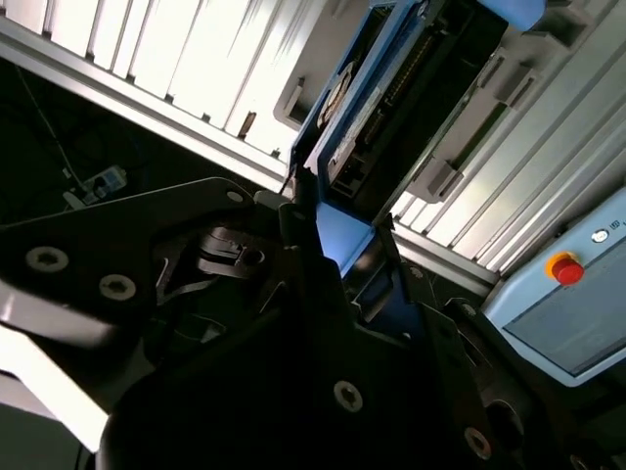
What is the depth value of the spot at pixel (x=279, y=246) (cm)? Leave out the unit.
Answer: 10.7
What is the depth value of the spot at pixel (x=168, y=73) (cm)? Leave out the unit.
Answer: 37.5
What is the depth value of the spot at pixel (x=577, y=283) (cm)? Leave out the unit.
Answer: 45.9
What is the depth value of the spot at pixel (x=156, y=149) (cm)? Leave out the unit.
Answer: 125.3
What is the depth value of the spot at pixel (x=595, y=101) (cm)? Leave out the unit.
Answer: 38.7
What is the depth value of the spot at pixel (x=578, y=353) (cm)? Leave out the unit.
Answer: 52.1
